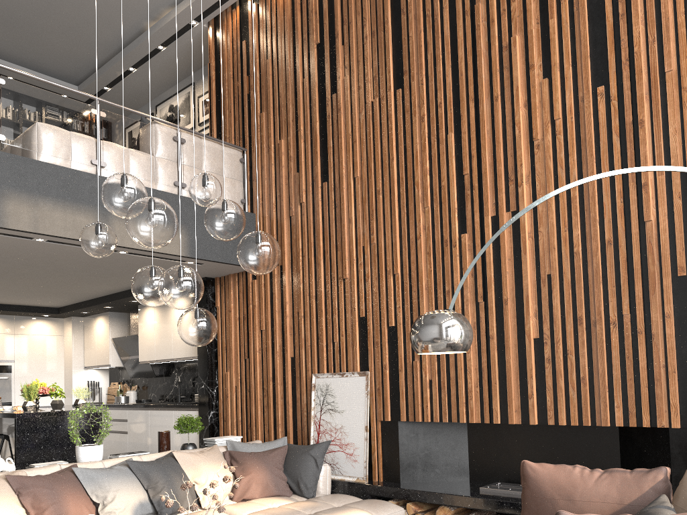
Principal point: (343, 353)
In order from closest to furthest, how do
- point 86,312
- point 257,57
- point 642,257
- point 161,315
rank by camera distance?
point 642,257 → point 257,57 → point 161,315 → point 86,312

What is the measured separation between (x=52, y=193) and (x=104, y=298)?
3337 millimetres

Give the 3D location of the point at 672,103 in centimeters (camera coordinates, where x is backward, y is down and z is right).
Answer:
(-373, -159, 209)

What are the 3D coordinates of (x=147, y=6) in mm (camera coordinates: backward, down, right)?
(-7059, -4170, -2359)

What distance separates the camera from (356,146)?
5.49 m

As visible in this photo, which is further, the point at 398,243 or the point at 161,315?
the point at 161,315

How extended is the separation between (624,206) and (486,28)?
1.89 meters

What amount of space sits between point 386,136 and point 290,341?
7.24 ft

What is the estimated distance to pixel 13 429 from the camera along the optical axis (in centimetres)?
685

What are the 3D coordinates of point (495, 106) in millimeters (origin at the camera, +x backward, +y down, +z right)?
(-4539, -1908, 1175)

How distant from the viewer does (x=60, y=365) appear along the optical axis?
9426mm

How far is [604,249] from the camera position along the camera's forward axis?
401cm

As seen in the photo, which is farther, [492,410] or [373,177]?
[373,177]

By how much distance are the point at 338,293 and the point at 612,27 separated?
300 cm

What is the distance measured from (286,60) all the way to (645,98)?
147 inches

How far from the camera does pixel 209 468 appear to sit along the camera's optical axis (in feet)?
16.2

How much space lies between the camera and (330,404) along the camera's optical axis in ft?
18.4

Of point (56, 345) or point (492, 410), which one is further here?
point (56, 345)

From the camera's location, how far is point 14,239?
491 cm

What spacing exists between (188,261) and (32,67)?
4.79 metres

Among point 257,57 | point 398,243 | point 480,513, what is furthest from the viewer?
point 257,57

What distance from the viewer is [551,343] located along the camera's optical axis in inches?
167

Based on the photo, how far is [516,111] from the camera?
4.41 metres
